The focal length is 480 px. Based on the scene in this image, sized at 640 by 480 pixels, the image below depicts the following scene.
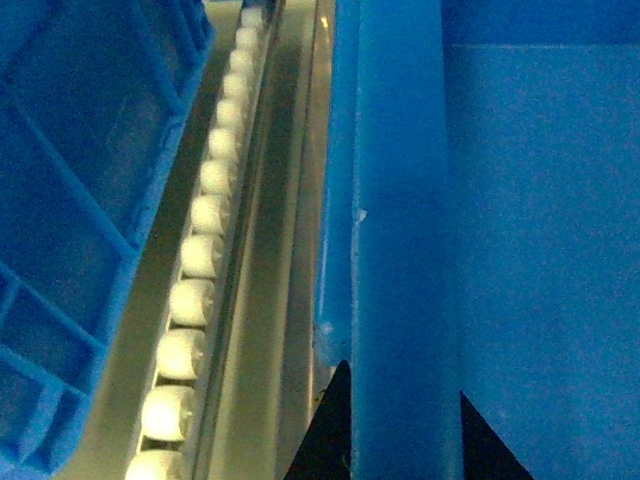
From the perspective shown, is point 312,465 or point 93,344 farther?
point 93,344

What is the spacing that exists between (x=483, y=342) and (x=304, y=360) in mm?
111

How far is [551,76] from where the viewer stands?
282mm

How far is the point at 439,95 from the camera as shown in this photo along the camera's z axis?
0.268 feet

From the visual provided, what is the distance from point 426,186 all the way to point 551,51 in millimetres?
269

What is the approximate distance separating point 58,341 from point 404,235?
232mm

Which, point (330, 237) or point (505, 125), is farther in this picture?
point (505, 125)

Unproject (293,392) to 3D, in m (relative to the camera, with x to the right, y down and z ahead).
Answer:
(-0.015, 0.091, 0.283)

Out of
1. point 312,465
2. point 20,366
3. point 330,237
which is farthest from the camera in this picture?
point 20,366

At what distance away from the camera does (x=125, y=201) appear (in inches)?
12.41

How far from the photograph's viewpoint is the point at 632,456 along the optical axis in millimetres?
204

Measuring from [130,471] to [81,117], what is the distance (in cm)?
19.7

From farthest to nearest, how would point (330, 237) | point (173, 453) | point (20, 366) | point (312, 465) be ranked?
point (173, 453) → point (20, 366) → point (330, 237) → point (312, 465)

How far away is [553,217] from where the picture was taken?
0.250 meters

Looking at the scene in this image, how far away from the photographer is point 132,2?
12.78 inches

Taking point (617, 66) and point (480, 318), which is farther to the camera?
point (617, 66)

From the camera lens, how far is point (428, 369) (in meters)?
0.064

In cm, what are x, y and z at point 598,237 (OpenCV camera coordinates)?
(14.6, -0.1, 24.5)

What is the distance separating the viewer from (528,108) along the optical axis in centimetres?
27.6

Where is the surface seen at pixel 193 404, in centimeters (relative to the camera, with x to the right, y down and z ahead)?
(-7.4, 9.7, 28.1)

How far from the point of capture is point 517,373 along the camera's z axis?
8.69 inches

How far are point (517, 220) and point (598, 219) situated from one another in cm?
4.3

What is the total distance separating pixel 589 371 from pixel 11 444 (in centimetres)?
27.1
